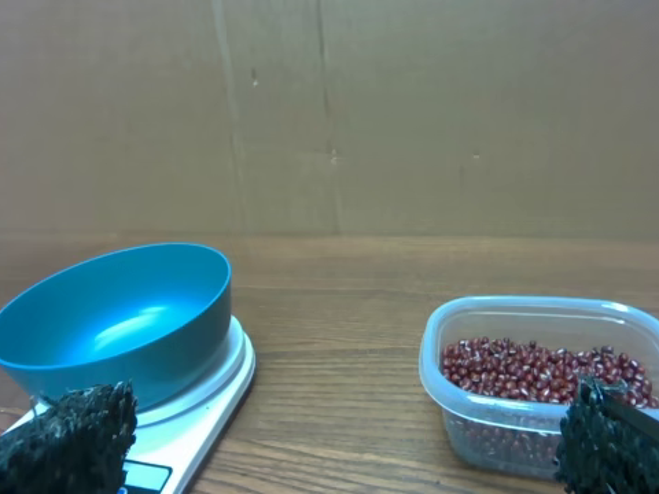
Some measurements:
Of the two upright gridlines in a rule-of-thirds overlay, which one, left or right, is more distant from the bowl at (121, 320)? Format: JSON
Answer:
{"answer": "right"}
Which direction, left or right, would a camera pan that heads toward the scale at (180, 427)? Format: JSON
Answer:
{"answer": "left"}
